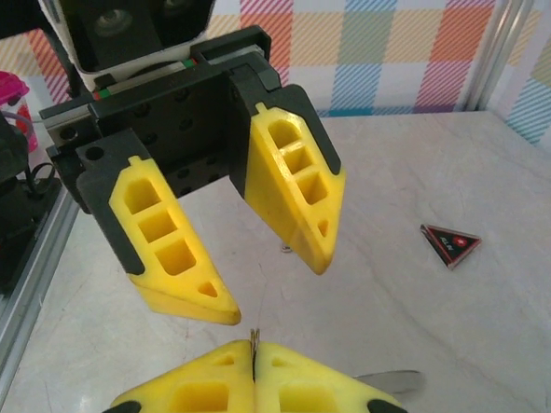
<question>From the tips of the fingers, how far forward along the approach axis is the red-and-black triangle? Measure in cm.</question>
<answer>30.0 cm or so.</answer>
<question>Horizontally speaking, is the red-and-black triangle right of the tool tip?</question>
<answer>Yes.</answer>
